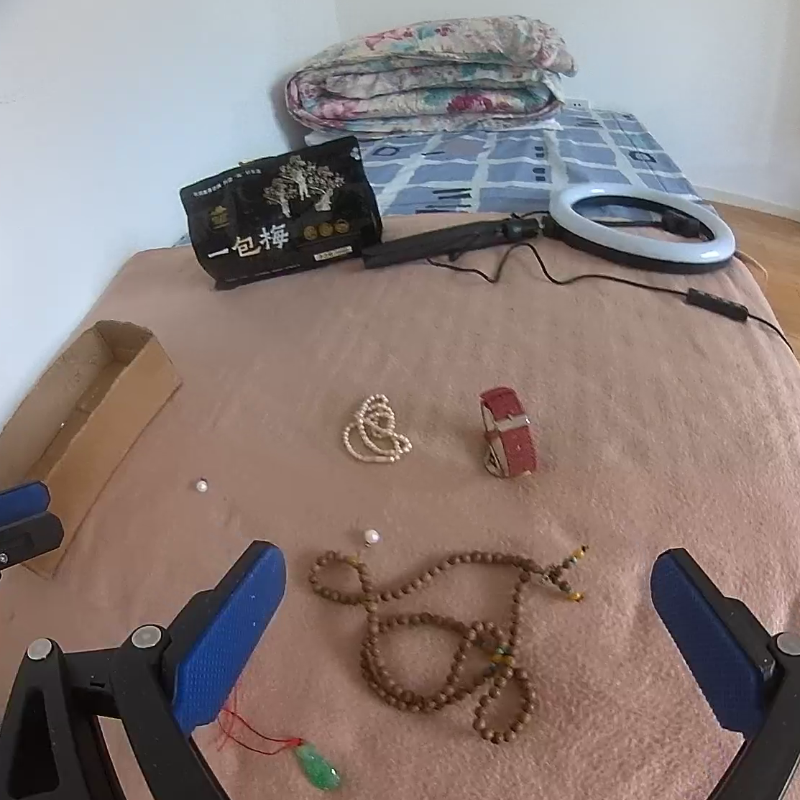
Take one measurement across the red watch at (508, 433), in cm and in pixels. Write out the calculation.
Actual span ≈ 5.4 cm
Edges: (505, 387), (512, 476)
Span in pixels = √((512 - 505)² + (476 - 387)²) = 89 px
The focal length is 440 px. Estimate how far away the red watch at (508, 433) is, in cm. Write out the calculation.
Depth = focal length × actual span / span in pixels = 440 × 5.4 / 89 = 26.7 cm
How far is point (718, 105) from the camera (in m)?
1.068
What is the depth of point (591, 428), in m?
0.307
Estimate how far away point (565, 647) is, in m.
0.212
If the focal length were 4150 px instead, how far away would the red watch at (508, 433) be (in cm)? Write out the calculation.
Depth = focal length × actual span / span in pixels = 4150 × 5.4 / 89 = 251.8 cm
